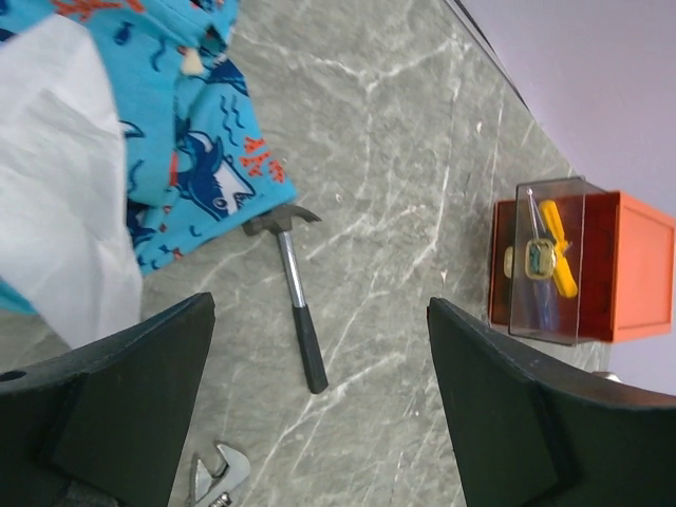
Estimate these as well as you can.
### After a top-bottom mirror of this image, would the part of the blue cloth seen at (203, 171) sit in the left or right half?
left

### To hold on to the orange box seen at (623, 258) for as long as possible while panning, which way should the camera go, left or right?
right

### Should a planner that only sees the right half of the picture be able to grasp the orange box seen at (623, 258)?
yes

